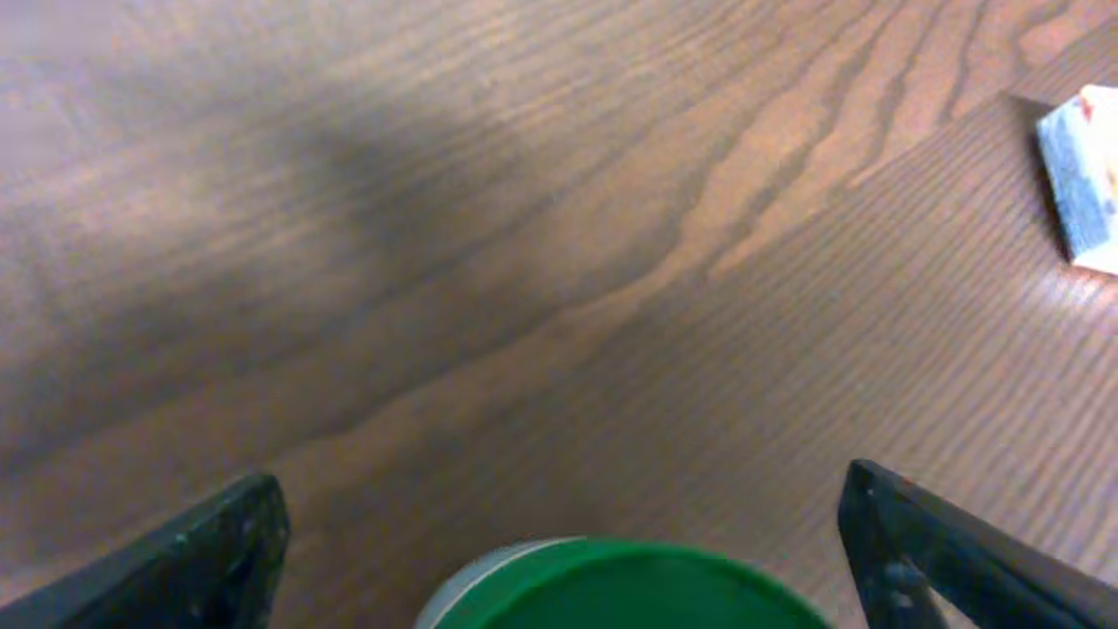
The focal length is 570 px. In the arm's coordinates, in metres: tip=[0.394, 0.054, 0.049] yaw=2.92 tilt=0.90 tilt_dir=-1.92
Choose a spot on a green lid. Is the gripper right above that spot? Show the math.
Green lid: pixel (591, 584)
Where the gripper would land: (517, 544)
Offset right in the picture ≈ 0.002 m
Offset up in the picture ≈ -0.010 m
Picture right, in the arm's axes = (cos(yaw), sin(yaw)) = (cos(2.92), sin(2.92)) = (-0.976, 0.220)
Picture up, in the arm's axes = (-sin(yaw), cos(yaw)) = (-0.220, -0.976)
Move = offset right × picture right + offset up × picture up = 0.002 × (-0.976, 0.220) + (-0.010) × (-0.220, -0.976) = (0.000, 0.010) m
Target = tip + move = (0.394, 0.054) + (0.000, 0.010) = (0.394, 0.064) m
Length of the move = √(0.000² + 0.010²) = 0.010 m
Lined up (within 0.02 m)? 0.010 < 0.02, so yes
